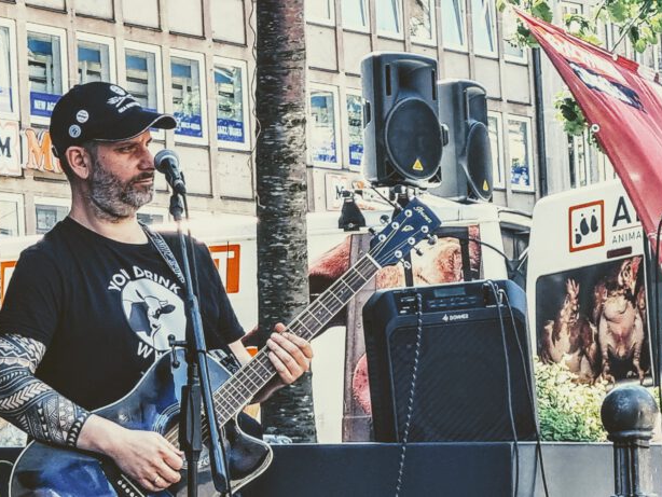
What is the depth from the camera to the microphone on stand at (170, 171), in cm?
405.5
